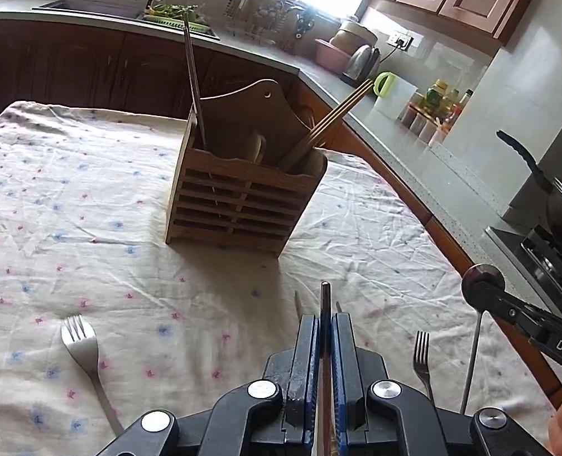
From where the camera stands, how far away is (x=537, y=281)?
593 millimetres

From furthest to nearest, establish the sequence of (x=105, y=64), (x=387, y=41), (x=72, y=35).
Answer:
(x=387, y=41), (x=105, y=64), (x=72, y=35)

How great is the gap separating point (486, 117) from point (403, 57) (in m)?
0.852

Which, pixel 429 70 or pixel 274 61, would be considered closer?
pixel 274 61

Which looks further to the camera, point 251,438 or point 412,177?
point 412,177

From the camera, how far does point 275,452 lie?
66mm

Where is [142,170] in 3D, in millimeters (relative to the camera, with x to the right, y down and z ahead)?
(-195, -80, 451)

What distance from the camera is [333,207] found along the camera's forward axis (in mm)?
579

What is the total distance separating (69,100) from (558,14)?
172.7 cm

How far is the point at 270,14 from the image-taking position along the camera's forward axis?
1440 millimetres

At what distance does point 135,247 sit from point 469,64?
4.795ft

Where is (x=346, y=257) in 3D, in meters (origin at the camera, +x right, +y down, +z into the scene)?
(0.092, 0.041, 0.479)

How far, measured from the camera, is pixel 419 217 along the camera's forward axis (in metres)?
0.739

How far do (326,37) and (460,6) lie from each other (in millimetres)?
923

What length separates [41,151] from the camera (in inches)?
15.34

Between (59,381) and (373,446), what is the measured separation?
0.246 meters

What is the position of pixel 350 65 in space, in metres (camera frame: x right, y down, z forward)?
(0.314, -0.777, 1.486)

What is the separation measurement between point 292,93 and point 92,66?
815 mm

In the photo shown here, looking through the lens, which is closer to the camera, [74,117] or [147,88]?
[74,117]

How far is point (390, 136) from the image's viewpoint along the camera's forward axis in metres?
0.981

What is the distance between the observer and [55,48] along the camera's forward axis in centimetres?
94.3

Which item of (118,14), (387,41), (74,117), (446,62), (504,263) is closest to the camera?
(74,117)

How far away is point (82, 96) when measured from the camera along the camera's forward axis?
1122 mm
